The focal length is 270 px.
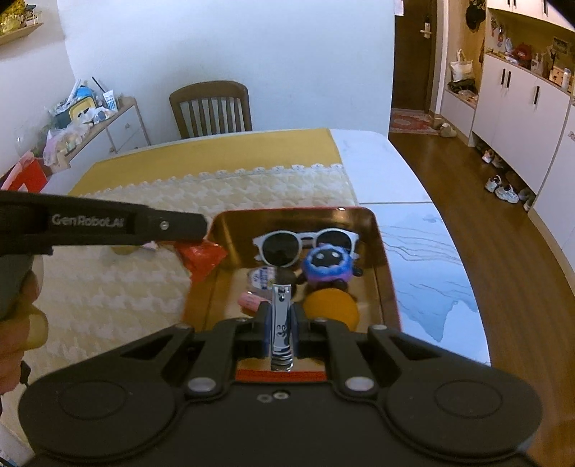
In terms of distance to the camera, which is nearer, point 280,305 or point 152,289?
point 280,305

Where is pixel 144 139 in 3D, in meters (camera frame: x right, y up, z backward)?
(-0.727, 0.563, -1.198)

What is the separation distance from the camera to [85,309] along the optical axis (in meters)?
0.294

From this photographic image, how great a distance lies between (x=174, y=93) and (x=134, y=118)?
246 mm

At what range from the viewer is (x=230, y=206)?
408mm

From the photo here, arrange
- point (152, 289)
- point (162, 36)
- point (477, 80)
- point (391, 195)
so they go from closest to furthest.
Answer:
1. point (152, 289)
2. point (391, 195)
3. point (162, 36)
4. point (477, 80)

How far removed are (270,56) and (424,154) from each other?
1512mm

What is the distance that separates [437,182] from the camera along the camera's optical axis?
160.6 centimetres

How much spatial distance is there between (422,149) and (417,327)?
2.179 metres

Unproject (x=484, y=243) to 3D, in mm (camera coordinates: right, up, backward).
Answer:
(1158, 14, -1211)

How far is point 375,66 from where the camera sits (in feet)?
3.211

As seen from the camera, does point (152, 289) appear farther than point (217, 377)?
Yes

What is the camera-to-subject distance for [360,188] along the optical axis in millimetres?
412

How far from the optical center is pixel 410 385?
52mm

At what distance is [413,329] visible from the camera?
0.249 meters

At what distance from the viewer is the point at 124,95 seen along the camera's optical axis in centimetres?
103.7

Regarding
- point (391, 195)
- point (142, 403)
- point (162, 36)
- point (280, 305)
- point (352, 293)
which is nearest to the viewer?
point (142, 403)

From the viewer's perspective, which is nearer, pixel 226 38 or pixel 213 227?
pixel 213 227

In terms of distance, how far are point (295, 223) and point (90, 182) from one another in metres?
0.582

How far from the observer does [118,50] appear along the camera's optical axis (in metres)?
0.844

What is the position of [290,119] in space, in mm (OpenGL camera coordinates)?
(38, 619, -1205)

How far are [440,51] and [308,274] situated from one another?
301.6cm

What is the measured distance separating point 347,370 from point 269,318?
0.056m
